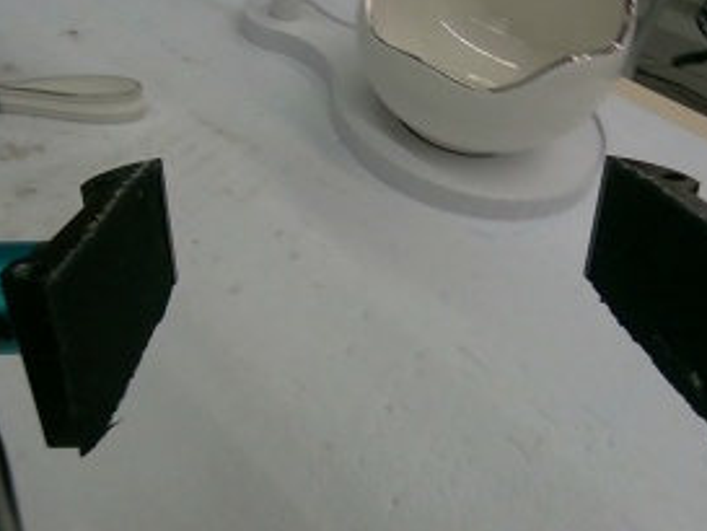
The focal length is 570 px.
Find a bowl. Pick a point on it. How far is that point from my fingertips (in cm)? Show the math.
Where the fingertips would meet: pixel (380, 255), depth ≈ 11.2 cm
Bowl: pixel (493, 34), depth ≈ 33.0 cm
Forward = object depth - fingertip depth = 33.0 - 11.2 = 21.8 cm
Right of the fingertips ≈ 8.3 cm
Down from the fingertips ≈ -11.7 cm
Total distance = sqrt(forward^2 + right^2 + down^2) = sqrt(21.8^2 + 8.3^2 + (-11.7)^2) = 26.1 cm
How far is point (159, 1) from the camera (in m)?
0.40
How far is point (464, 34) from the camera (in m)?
0.33
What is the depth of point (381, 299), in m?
0.25
